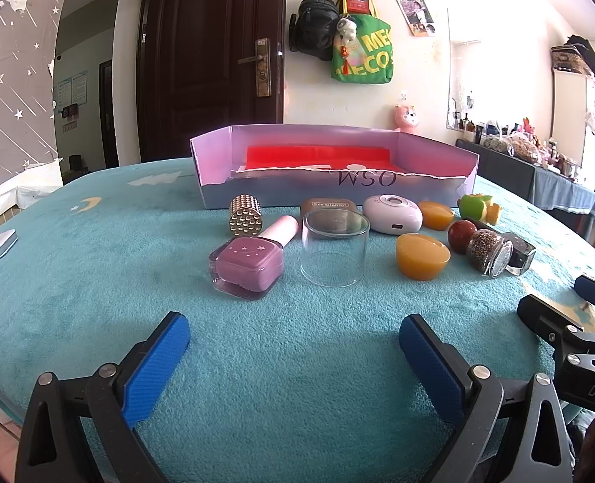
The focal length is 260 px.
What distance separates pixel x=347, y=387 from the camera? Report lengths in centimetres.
8.5 cm.
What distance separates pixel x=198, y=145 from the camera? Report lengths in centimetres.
22.1 cm.
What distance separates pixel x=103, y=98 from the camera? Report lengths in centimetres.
253.0 cm.
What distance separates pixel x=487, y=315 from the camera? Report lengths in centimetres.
11.3 cm.
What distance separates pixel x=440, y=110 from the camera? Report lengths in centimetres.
124.9 cm.
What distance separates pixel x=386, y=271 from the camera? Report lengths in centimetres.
15.4 cm.
